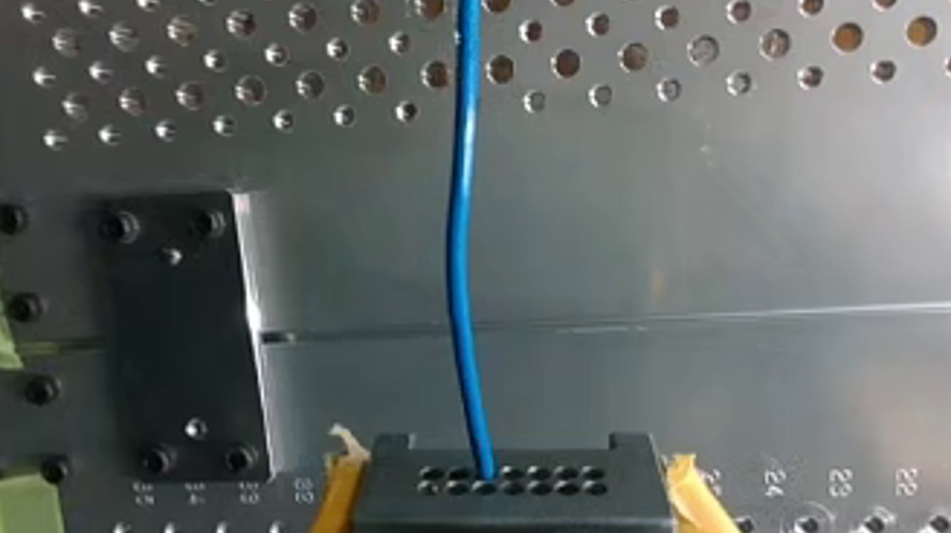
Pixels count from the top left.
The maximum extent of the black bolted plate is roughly 9.8 cm.
